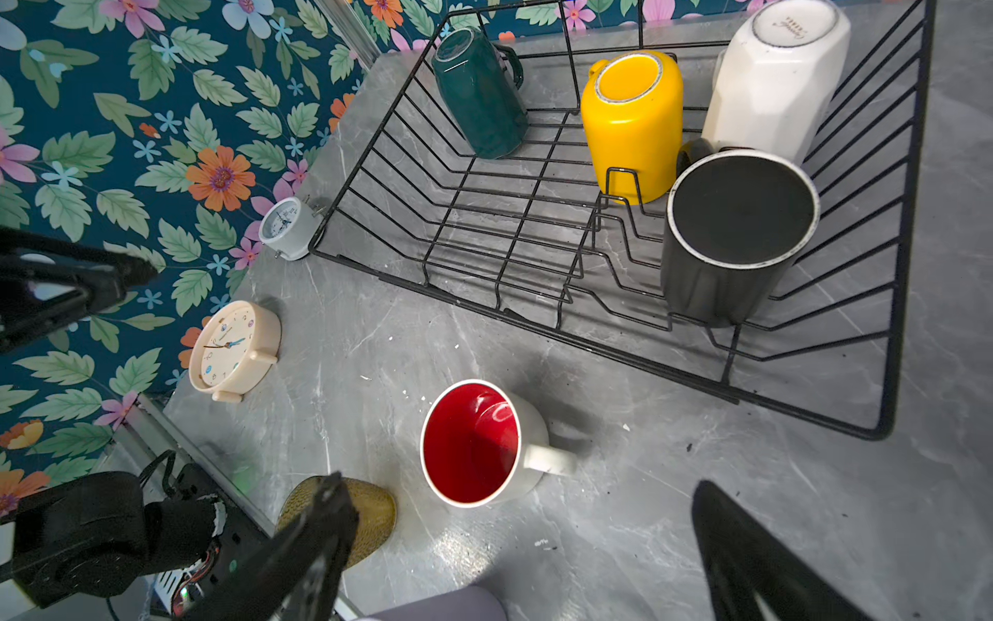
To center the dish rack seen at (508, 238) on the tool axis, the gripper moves 0.8 cm left and 3.6 cm down.
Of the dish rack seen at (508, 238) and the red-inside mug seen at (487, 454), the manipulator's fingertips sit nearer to the red-inside mug.
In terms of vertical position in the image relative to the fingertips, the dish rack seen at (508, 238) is further up.
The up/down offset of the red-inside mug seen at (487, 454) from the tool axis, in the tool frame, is 17.8 cm down.
